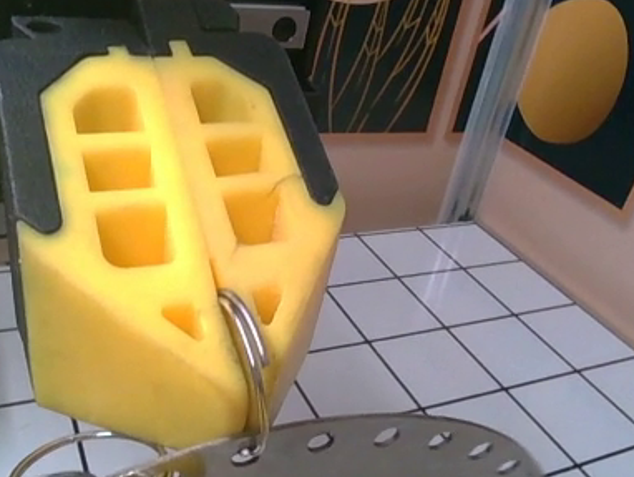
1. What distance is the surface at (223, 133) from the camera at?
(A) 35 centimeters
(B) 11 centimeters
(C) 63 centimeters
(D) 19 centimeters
B
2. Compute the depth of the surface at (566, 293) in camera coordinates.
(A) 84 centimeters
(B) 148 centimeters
A
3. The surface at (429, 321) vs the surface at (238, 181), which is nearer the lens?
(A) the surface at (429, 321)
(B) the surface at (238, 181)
B
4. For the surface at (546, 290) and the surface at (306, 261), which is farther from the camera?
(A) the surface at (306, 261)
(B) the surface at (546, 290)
B
